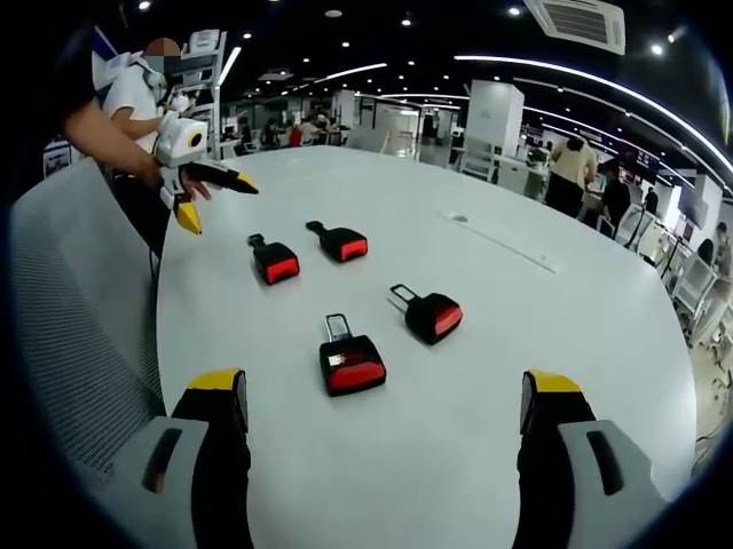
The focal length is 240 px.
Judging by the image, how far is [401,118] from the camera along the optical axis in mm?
5283

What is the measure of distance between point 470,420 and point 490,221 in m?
0.548

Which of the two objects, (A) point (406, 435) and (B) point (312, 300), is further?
(B) point (312, 300)

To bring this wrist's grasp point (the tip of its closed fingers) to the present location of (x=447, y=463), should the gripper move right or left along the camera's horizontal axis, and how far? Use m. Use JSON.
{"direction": "right", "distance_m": 0.051}

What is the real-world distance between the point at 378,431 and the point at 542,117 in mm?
7856

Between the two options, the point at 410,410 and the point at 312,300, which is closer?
the point at 410,410

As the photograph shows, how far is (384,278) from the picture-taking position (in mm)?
340

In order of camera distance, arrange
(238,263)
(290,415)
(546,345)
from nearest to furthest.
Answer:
1. (290,415)
2. (546,345)
3. (238,263)

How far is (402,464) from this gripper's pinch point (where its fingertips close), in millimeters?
87

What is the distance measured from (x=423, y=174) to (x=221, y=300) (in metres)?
0.985

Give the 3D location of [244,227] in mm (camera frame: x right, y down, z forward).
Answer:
(-276, -94, 452)

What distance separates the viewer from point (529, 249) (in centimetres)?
47.1

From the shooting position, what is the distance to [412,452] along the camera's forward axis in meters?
0.148

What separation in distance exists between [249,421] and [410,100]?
7.787m

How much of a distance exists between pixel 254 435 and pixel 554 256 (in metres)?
0.629

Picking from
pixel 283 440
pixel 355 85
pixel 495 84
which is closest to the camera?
pixel 283 440

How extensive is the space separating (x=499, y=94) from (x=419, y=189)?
4819 mm

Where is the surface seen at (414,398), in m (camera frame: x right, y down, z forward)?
(0.034, 0.112, 0.191)

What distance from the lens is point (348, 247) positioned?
355 millimetres

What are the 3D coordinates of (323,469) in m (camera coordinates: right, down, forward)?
(-0.038, 0.146, 0.131)

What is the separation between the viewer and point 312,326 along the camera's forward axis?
25.4 centimetres

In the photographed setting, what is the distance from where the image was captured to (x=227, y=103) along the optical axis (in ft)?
15.113

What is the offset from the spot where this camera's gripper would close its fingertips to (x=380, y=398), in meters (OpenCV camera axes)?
(0.000, 0.048, 0.064)

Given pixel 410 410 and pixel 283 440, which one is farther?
pixel 410 410

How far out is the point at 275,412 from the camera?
6.53 inches

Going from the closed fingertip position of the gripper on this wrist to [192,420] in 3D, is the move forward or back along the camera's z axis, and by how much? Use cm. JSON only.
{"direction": "back", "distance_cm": 6.9}

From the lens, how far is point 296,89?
212.74 inches
